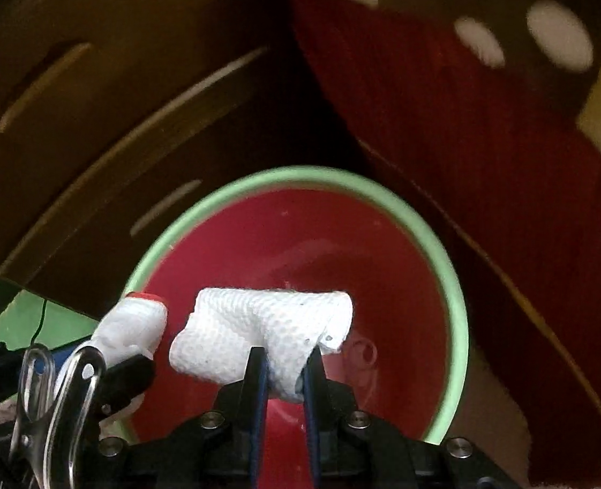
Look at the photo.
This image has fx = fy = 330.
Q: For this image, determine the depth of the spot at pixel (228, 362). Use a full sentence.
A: In camera coordinates, the spot at pixel (228, 362) has a depth of 13.4 cm.
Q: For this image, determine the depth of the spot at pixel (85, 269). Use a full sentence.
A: In camera coordinates, the spot at pixel (85, 269) has a depth of 33.1 cm.
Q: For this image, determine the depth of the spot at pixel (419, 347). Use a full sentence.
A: In camera coordinates, the spot at pixel (419, 347) has a depth of 21.6 cm.
